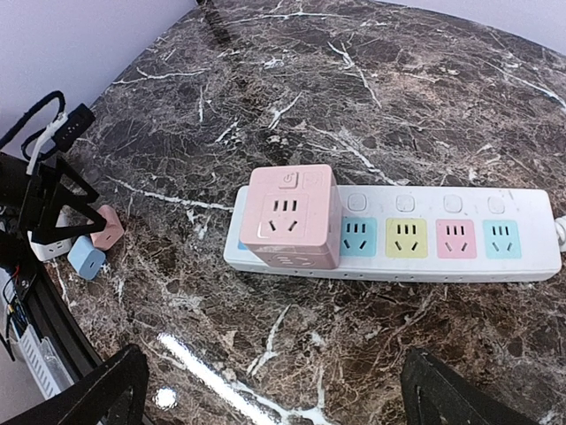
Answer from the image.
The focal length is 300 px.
Operator: Check if the spot at <85, 117> is closer to camera than the spot at <493, 232>. Answer in JSON.
Robot: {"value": false}
Operator: The spot at <106, 137> vs the spot at <336, 92>, which is nearer the lens? Answer in JSON.
Robot: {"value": "spot at <336, 92>"}
Operator: Is the spot at <25, 81> less than 100 centimetres out from the lens? Answer in JSON.
Robot: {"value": true}
Operator: If you stretched a string from the spot at <85, 117> straight to the spot at <293, 385>, how long would it be, in centimetres? Answer in JSON.
Robot: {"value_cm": 32.9}
Operator: Looking at this photo, what's the depth of the spot at <259, 402>, in centimetres? Answer in JSON.
Robot: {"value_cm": 22.5}
Operator: Depth estimate for the spot at <293, 385>, please. Use centimetres. Answer in JSON.
Robot: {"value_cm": 22.5}
